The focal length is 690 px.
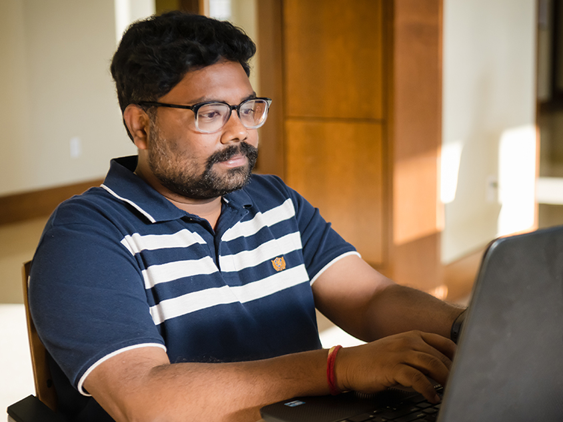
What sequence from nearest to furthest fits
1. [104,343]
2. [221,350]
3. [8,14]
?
[104,343]
[221,350]
[8,14]

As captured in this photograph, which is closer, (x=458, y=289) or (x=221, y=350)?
(x=221, y=350)

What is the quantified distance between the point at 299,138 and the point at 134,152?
2748 mm

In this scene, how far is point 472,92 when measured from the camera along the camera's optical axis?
363cm

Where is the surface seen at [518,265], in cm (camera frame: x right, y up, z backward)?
(24, -5, -70)

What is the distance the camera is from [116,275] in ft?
3.57

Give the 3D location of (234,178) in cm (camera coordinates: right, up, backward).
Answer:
(-9, 6, -128)

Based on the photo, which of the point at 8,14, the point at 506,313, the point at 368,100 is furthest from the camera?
the point at 8,14

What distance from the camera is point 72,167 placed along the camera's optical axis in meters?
5.93

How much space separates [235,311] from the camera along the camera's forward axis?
125cm

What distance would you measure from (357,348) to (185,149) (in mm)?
502

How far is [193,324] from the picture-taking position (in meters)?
1.21

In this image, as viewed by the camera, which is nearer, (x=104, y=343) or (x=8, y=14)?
(x=104, y=343)

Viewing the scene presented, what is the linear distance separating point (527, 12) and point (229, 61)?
3.23m

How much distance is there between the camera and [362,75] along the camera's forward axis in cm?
341

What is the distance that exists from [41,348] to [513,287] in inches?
31.3

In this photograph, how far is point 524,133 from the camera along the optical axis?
4097 mm

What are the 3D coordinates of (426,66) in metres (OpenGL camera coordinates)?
(0.70, 0.70, -3.35)

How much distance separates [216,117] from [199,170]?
0.10 m

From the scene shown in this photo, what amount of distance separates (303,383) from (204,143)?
489 millimetres

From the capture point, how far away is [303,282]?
140 cm

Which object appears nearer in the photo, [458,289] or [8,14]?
[458,289]

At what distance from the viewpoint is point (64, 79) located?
5765 millimetres
